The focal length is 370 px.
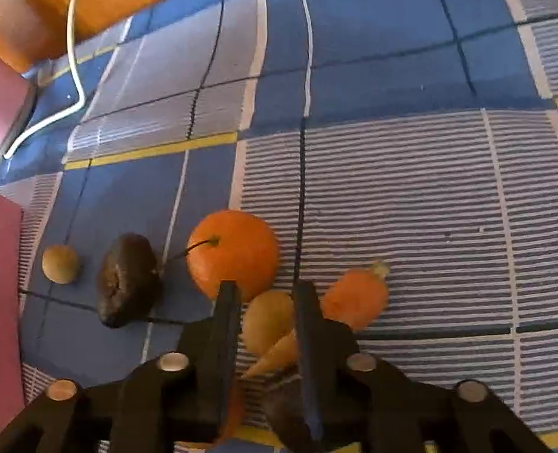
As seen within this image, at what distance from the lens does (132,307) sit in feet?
0.543

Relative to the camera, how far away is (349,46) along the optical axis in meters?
0.206

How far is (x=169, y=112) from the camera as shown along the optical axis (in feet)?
0.802

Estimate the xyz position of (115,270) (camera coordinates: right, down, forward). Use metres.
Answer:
(-0.081, 0.023, 0.169)

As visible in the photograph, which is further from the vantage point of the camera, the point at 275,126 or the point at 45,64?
the point at 45,64

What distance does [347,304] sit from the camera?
0.129 m

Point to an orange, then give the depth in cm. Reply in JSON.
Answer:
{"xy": [232, 262], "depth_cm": 14.7}

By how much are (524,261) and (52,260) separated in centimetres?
25.3

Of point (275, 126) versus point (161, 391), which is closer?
point (161, 391)

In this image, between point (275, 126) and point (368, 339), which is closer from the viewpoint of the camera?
point (368, 339)

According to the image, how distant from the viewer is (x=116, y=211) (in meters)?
0.224

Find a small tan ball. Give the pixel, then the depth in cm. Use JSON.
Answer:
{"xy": [61, 264], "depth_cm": 20.0}

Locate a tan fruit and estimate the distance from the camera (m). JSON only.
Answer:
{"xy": [269, 323], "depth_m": 0.139}

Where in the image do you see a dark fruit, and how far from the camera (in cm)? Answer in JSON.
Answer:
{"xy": [126, 279], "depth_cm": 16.4}

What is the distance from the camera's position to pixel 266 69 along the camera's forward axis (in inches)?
8.83

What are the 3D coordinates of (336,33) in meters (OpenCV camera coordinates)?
(0.038, -0.124, 0.212)

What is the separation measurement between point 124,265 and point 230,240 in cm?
5.9

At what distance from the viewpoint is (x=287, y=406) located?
111 millimetres

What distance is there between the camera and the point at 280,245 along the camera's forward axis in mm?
174

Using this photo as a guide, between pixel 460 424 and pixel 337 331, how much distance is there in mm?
44

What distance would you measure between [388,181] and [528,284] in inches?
3.13
